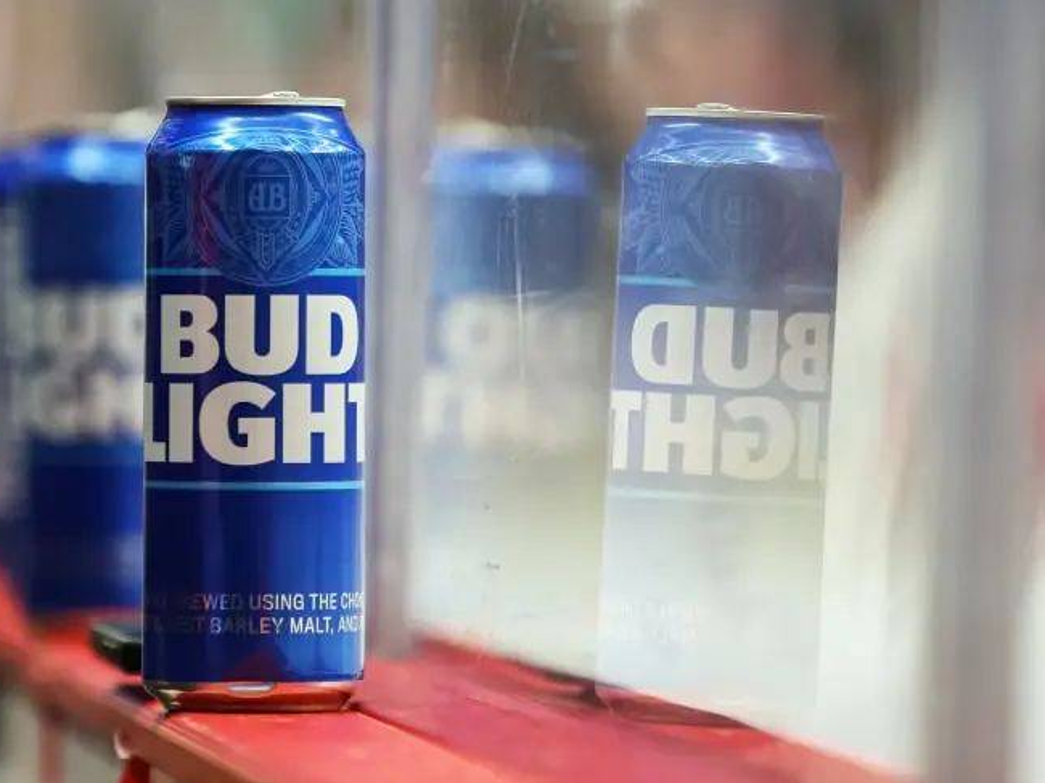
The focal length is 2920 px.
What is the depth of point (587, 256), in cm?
93.8
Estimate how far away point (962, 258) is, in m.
0.741
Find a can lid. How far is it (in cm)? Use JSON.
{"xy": [258, 102], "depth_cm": 93.7}
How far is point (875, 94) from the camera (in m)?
0.788
